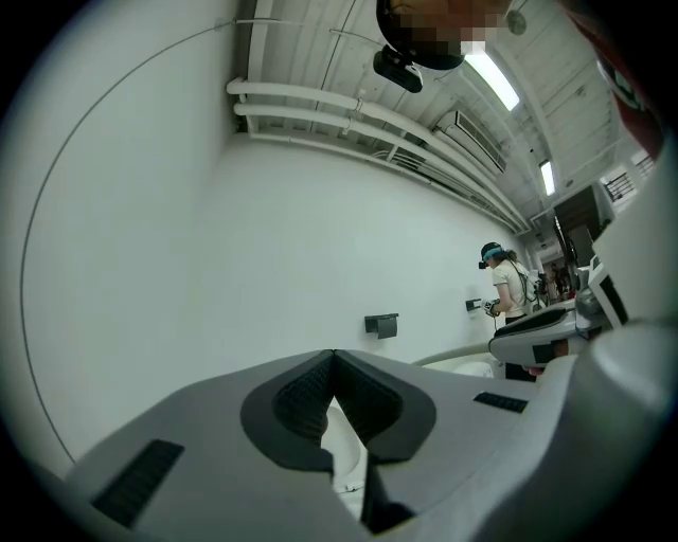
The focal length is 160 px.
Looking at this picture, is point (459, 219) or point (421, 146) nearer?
point (421, 146)

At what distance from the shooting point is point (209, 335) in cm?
62.3

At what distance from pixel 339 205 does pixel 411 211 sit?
2.472ft

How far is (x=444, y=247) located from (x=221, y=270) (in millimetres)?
1807

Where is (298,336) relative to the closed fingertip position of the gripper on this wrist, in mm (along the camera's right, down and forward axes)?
(-212, 279, 657)

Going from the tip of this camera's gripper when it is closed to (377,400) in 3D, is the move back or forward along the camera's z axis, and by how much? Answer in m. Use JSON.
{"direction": "back", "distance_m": 0.046}

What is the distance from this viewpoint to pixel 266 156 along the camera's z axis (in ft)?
3.529

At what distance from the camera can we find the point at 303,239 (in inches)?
37.26

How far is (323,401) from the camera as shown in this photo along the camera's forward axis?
89mm

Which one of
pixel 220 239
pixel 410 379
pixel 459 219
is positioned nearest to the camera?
pixel 410 379

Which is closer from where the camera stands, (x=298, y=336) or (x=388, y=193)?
(x=298, y=336)

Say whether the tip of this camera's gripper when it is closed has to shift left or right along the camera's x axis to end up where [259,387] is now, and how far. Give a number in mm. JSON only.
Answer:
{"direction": "left", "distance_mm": 43}

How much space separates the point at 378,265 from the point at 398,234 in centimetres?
37.5

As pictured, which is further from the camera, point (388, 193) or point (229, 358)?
point (388, 193)

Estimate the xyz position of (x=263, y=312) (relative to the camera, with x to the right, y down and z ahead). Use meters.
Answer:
(-0.377, 0.211, 0.748)

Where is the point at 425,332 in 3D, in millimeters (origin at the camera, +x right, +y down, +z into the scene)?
(618, 442, 1014)

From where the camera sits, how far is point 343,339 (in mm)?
833

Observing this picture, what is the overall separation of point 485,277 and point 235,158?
9.345ft

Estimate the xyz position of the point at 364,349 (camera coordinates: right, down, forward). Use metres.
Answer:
(0.151, 0.449, 0.848)

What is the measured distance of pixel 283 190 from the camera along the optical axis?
3.341ft

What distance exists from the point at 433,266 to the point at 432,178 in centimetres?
134.5

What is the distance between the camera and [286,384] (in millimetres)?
62

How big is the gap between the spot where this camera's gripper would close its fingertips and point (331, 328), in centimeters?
76.7

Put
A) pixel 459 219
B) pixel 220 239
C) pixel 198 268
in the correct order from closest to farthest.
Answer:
pixel 198 268 → pixel 220 239 → pixel 459 219

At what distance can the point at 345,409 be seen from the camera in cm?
8.8

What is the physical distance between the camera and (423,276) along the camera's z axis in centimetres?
117.1

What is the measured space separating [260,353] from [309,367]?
78.3 cm
